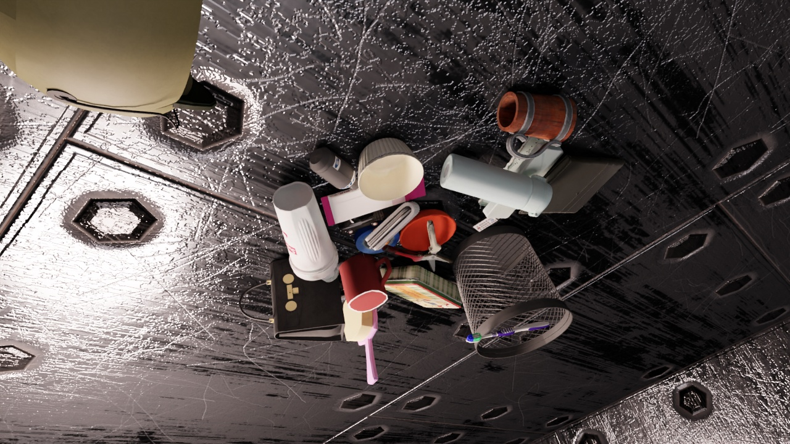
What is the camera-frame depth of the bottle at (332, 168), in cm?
97.4
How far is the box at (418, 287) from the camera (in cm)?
132.3
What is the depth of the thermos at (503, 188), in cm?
105.4
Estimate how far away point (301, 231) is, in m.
1.01
